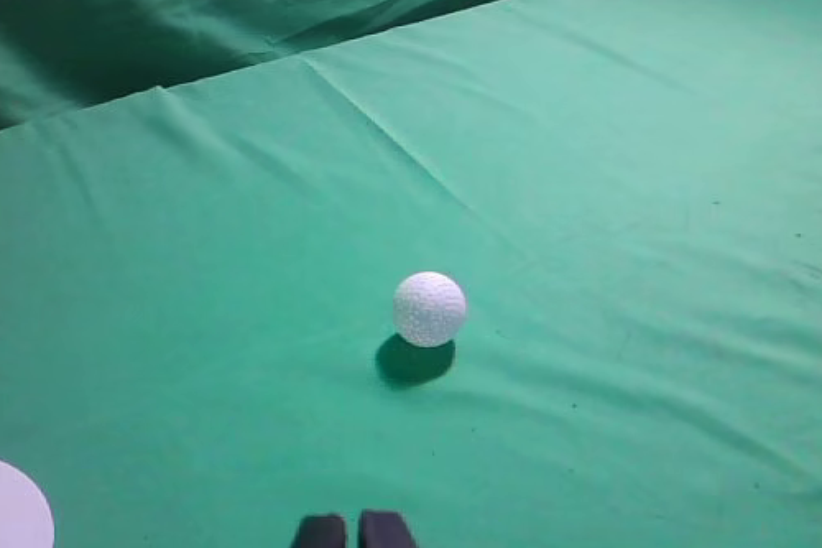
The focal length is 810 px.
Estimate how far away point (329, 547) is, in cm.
10.3
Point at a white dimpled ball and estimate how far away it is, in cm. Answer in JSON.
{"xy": [429, 300], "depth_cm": 41.6}
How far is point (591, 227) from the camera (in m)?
0.519
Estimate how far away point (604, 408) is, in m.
0.405
